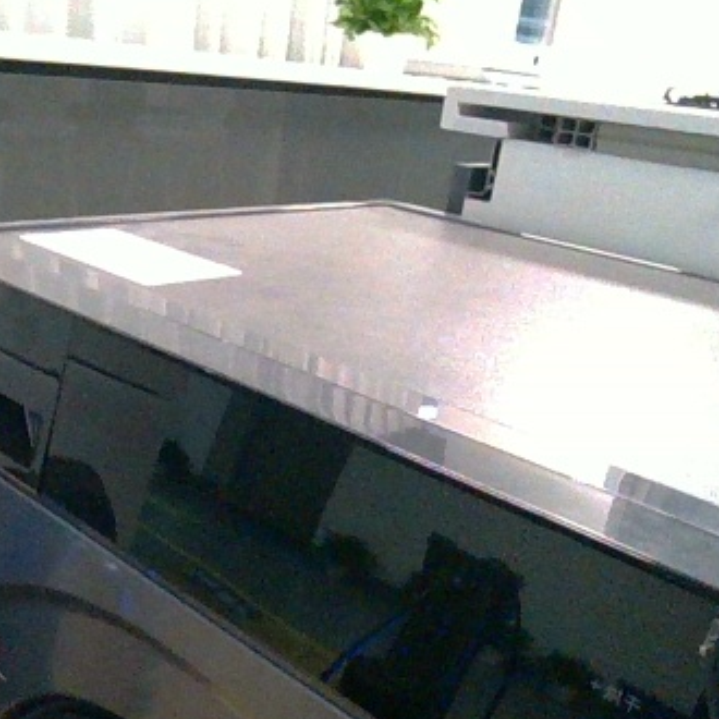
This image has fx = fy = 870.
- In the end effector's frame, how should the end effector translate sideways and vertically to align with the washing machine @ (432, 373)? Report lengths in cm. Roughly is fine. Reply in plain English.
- Move 7 cm right and 9 cm down.
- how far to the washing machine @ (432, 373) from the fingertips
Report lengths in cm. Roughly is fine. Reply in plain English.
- About 29 cm from the washing machine @ (432, 373).
